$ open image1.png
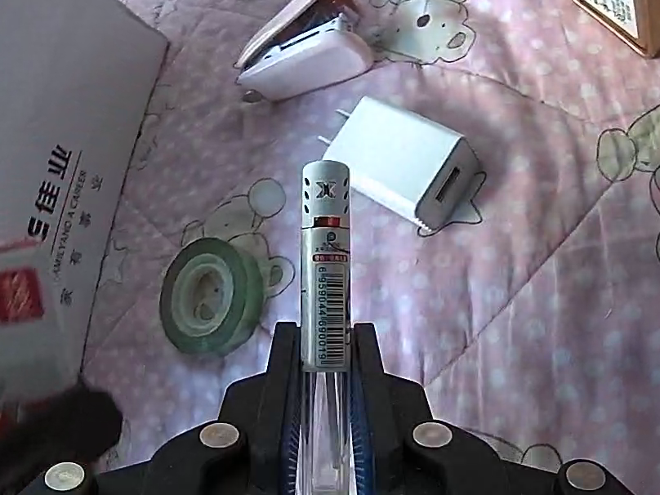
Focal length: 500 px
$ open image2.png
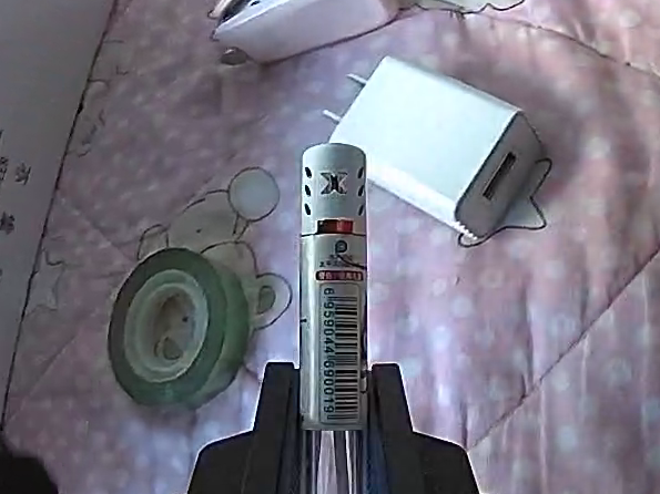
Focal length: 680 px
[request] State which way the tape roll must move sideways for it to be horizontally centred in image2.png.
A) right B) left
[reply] A)
